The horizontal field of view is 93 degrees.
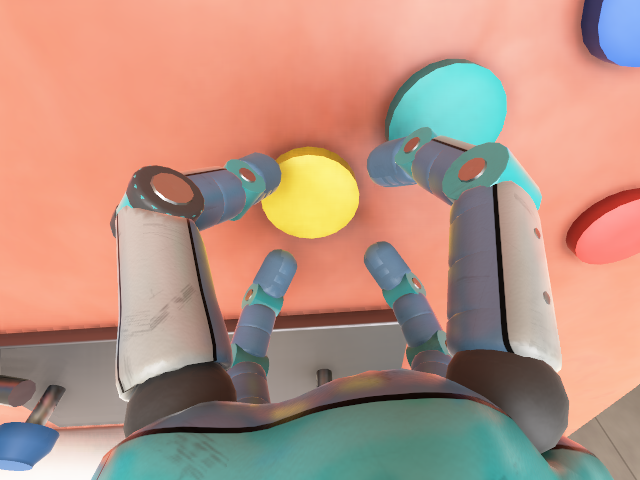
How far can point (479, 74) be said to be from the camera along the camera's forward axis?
0.10m

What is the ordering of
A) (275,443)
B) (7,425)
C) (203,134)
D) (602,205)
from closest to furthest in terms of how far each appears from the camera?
(275,443) → (203,134) → (602,205) → (7,425)

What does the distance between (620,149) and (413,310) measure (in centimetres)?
11.7

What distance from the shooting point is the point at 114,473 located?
3.4 centimetres

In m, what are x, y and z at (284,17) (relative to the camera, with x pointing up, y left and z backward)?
(0.073, 0.012, -0.099)

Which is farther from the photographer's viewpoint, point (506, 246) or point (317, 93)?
point (317, 93)

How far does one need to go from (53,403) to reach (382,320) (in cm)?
25.3

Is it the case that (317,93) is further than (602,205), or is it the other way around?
(602,205)

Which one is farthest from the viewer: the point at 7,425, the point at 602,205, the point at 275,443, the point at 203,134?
the point at 7,425

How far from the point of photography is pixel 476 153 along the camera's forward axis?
0.217ft

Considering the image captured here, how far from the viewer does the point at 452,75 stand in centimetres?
10.3

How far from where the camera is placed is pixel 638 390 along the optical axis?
1.34m

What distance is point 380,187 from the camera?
141mm

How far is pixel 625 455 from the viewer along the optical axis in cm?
116.7

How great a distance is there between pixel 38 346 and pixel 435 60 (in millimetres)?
278

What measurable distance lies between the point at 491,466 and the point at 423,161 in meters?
0.07

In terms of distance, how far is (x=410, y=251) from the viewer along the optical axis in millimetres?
169

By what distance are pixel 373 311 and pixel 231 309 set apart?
93 millimetres

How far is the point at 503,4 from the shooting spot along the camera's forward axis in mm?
98

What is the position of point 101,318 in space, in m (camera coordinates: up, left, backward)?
(-0.052, 0.145, -0.200)

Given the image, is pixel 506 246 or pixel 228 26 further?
pixel 228 26

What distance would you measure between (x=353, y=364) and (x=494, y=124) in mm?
181

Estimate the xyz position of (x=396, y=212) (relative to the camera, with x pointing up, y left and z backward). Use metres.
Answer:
(0.014, -0.038, -0.151)
